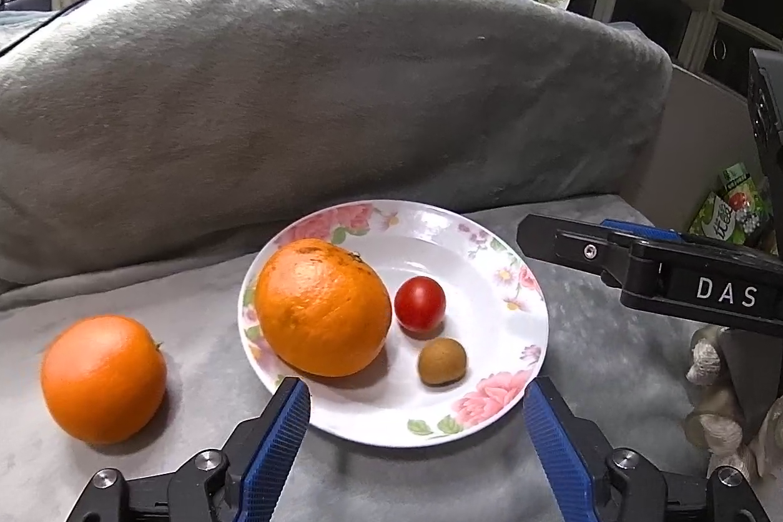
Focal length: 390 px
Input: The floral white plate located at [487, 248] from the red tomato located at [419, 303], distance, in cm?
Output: 7.4 centimeters
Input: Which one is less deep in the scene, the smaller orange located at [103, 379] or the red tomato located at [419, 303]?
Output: the smaller orange
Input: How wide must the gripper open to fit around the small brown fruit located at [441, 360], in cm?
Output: 2.6 centimeters
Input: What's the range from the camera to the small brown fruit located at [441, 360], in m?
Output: 0.198 meters
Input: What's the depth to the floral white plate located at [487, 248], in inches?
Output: 10.2 inches
